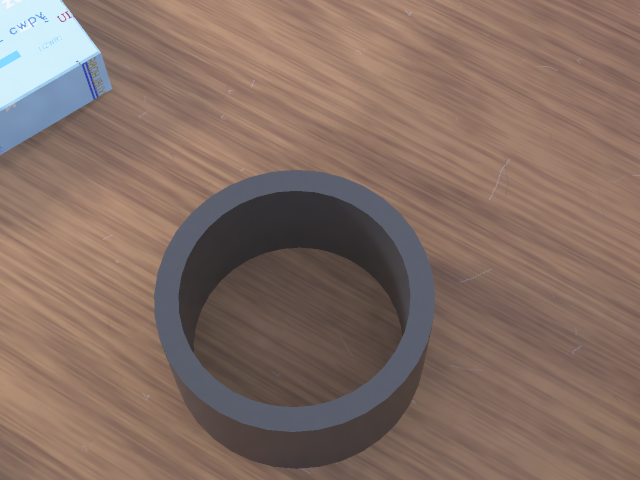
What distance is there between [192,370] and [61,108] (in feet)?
0.461

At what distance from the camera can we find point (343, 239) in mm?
446

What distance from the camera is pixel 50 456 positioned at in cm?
43.1

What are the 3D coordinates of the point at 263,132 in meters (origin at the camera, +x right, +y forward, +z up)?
(-0.022, 0.483, 0.042)

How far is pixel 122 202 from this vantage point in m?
0.471

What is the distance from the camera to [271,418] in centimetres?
38.7

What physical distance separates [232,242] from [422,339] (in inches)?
3.26

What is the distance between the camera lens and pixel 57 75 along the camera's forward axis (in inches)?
18.21

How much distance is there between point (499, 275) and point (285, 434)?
4.51 inches

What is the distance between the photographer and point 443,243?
46.3cm

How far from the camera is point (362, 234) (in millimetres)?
433

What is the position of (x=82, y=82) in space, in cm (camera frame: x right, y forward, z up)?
(-9.1, 47.5, 6.1)

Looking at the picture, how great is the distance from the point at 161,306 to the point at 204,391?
0.107ft

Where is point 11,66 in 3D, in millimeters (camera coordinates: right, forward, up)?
(-116, 464, 65)

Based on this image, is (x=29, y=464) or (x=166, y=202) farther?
(x=166, y=202)

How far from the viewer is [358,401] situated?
1.275 ft

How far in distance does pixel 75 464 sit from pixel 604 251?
0.682ft

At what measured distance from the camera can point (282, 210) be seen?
0.432 m

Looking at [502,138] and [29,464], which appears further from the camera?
[502,138]
